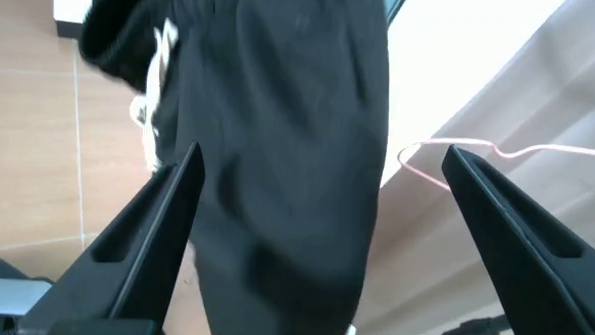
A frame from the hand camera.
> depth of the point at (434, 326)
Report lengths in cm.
I'd say 84 cm.
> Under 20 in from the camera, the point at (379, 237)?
No.
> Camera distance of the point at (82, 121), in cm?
135 cm or so.
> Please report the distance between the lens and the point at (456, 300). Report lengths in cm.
I'd say 78 cm.
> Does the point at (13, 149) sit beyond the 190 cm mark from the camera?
No.
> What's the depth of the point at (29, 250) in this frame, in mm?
1019 mm from the camera.
